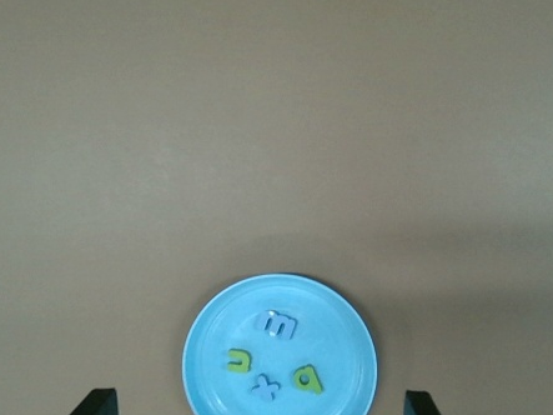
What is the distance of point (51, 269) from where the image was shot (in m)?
0.53

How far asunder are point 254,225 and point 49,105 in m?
0.26

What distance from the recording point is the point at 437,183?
0.50 metres

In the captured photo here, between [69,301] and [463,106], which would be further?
[69,301]

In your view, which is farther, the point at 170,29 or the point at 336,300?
the point at 170,29

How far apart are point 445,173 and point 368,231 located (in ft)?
0.32

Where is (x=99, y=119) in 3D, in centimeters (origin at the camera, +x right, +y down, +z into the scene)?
(-18.9, -9.3, 52.7)

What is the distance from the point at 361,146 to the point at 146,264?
26.0 cm

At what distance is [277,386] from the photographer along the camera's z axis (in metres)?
0.50

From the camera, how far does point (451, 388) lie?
0.49 metres

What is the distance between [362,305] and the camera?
19.78 inches

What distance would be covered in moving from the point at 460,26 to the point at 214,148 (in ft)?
0.92

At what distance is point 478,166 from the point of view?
0.49 metres

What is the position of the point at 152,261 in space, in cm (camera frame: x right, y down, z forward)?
(-13.2, 5.9, 52.2)

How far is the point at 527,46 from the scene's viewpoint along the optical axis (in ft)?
1.61

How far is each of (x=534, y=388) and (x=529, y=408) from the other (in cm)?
2.2

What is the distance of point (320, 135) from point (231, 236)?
0.462 ft

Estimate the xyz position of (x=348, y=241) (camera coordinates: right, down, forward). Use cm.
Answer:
(7.6, 3.6, 50.4)

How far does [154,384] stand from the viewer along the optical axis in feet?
1.71

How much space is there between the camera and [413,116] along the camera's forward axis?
1.640 feet

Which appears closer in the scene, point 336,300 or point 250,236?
point 336,300
